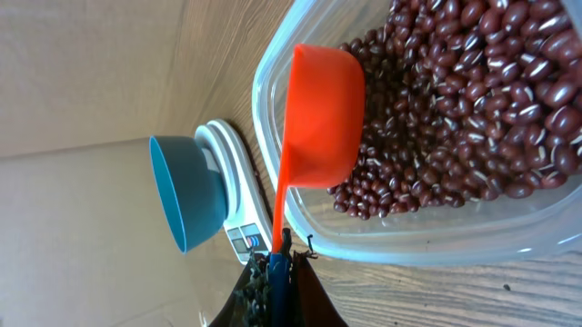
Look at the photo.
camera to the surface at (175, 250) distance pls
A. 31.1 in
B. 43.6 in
B. 43.6 in
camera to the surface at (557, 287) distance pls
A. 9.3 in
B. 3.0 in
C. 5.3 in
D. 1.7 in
C. 5.3 in
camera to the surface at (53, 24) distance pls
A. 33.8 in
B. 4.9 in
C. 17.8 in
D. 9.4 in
C. 17.8 in
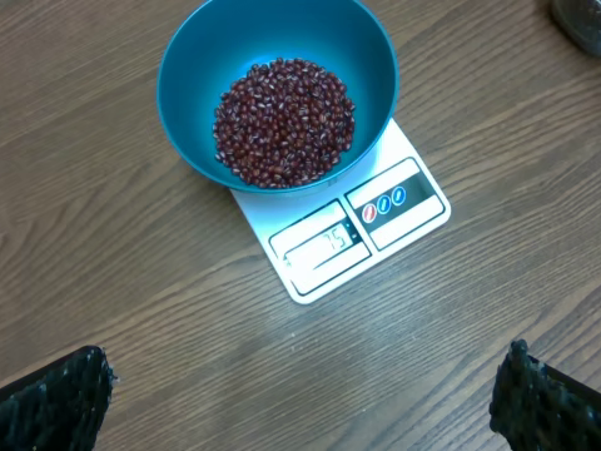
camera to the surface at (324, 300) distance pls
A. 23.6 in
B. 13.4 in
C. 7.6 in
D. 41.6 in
B. 13.4 in
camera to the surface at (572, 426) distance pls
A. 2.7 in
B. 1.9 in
A. 2.7 in
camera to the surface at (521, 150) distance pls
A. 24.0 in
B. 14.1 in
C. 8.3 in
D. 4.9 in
B. 14.1 in
